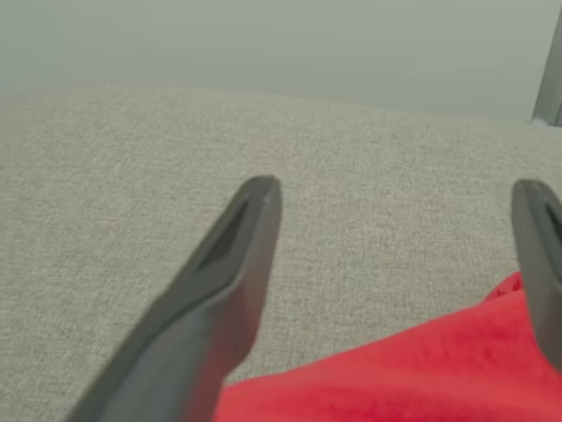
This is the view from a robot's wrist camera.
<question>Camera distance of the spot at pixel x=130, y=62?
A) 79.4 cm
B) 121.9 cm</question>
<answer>A</answer>
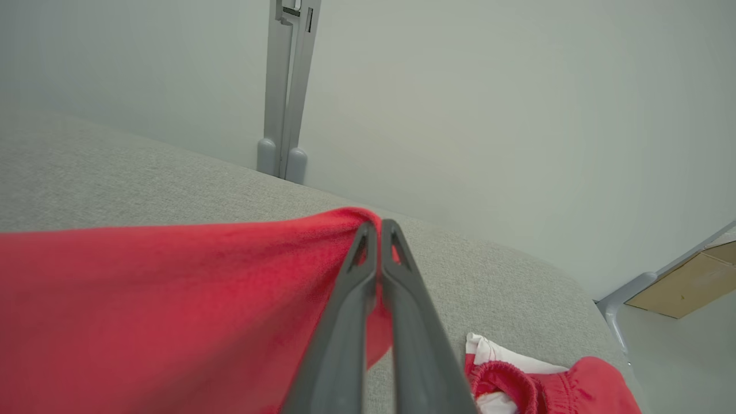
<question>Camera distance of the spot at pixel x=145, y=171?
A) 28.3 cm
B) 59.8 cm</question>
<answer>A</answer>
